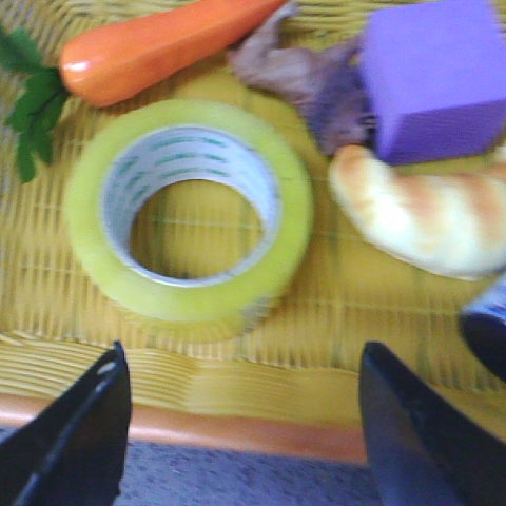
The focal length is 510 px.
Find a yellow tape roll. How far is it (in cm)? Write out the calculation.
Position in the image: (167, 142)
Edge pixels: (97, 135), (283, 289)
Size in the image = √((283 − 97)² + (289 − 135)²) = 241 px
True size ≈ 11.6 cm
Depth = focal length × true size ÷ size in the image = 510 × 11.6 ÷ 241 = 24.5 cm
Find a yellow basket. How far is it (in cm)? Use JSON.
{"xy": [5, 318], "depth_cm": 26.3}
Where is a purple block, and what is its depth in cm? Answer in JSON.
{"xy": [445, 84], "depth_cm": 25.0}
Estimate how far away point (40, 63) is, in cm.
29.6
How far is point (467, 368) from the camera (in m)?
0.253
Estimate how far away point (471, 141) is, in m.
0.276
